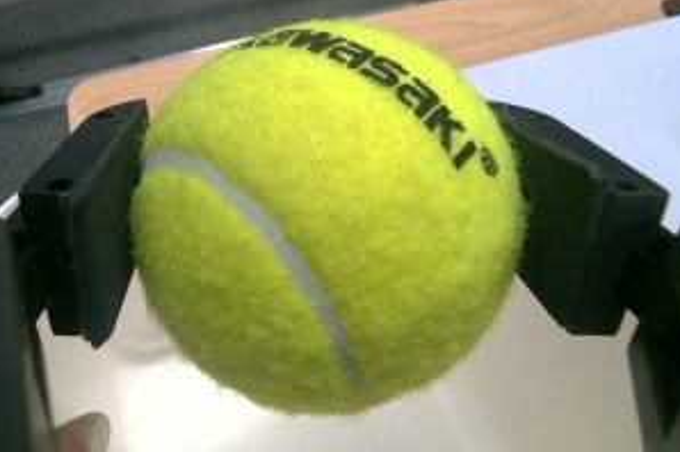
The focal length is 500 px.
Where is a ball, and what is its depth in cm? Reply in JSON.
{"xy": [329, 213], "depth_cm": 5.5}
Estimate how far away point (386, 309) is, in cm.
5.8
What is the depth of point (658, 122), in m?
0.351
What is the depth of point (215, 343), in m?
0.067
